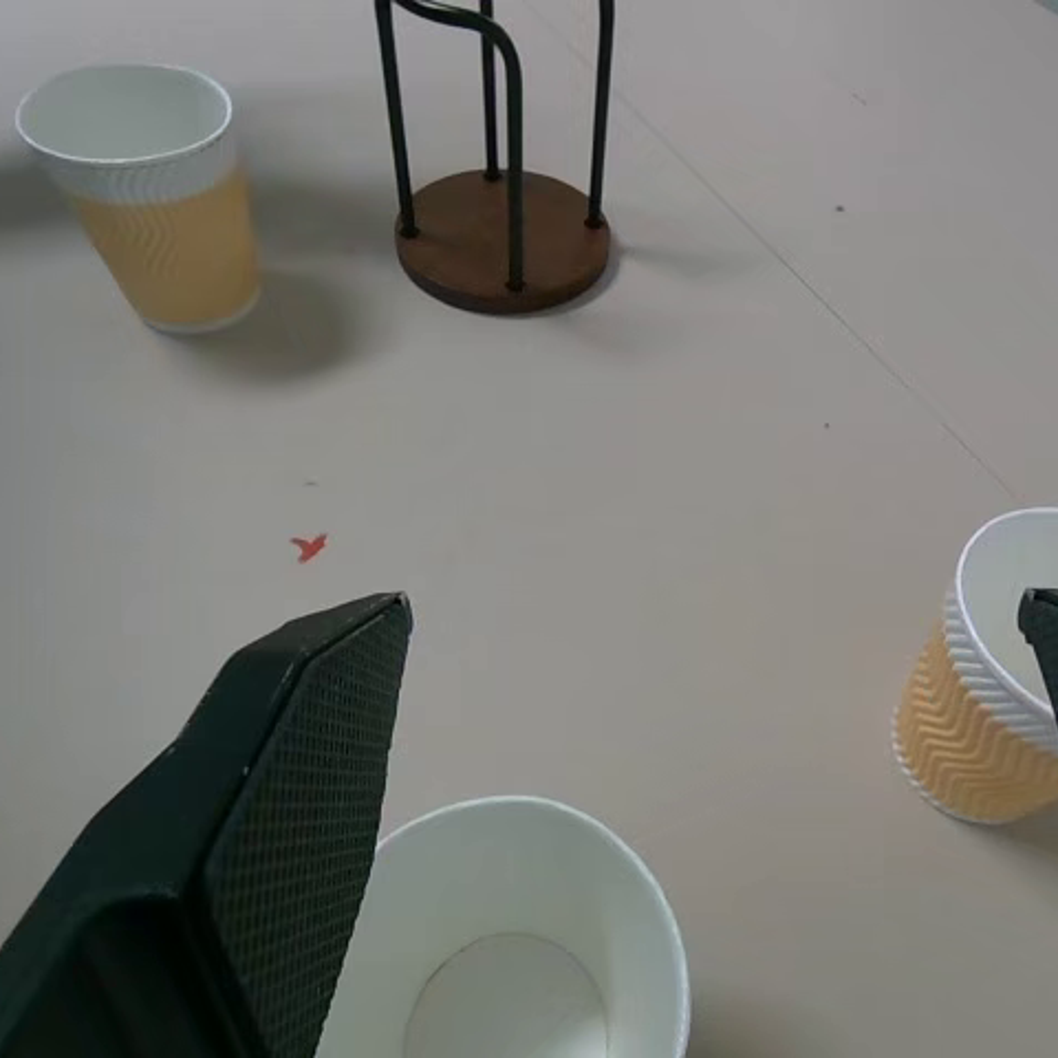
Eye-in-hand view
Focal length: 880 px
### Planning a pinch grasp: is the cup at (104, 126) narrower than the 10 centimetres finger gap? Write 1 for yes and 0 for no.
1

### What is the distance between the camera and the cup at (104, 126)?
Roughly 342 millimetres

